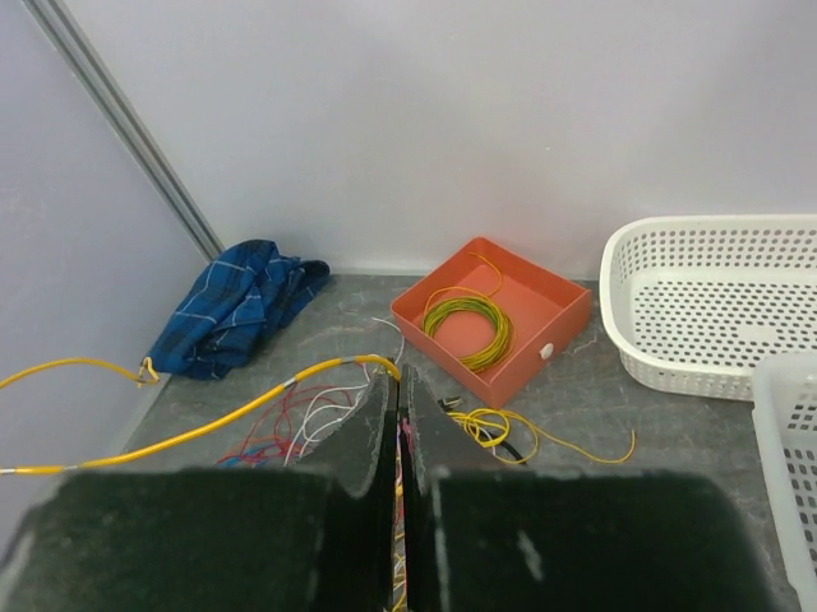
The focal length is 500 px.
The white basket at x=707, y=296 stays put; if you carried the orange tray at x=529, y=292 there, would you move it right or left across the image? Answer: right
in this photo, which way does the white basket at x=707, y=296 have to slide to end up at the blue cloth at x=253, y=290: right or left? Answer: left
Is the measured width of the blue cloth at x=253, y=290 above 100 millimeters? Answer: yes
